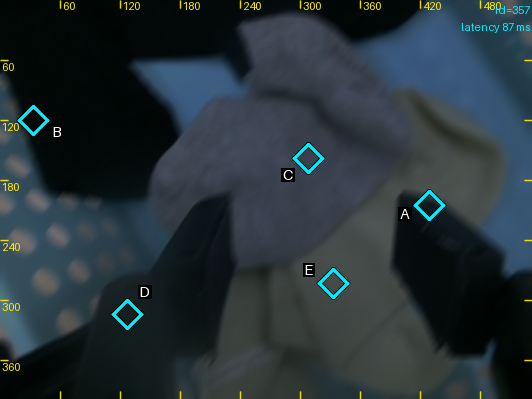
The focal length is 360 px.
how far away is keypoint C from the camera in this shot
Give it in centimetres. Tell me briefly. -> The depth is 15.6 cm.
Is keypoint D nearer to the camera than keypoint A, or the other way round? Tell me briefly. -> It's keypoint D.
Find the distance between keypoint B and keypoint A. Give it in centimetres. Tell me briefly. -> My estimate is 15.2 cm.
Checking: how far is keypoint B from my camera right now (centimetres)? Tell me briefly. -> Maybe 15.0 cm.
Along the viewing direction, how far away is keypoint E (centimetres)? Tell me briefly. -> About 15.5 cm.
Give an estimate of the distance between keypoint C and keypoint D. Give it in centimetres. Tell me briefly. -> They're about 11.0 cm apart.
